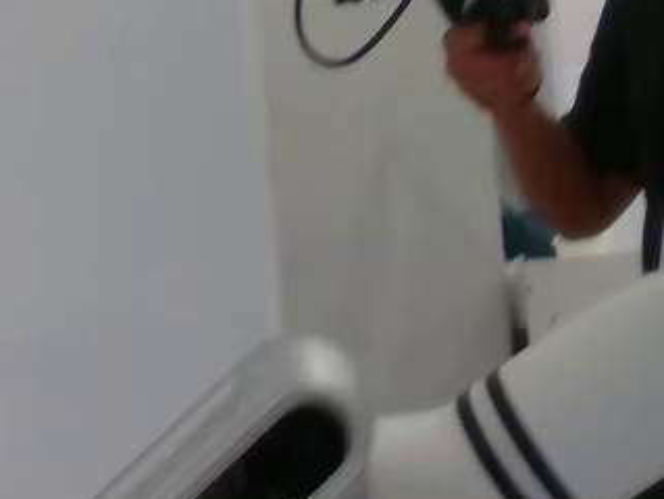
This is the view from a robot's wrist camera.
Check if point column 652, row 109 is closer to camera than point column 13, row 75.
no
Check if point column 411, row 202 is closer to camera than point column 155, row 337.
no
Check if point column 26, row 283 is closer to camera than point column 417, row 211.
yes
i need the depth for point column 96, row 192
About 676 mm from the camera.
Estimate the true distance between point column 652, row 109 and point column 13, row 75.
597 mm
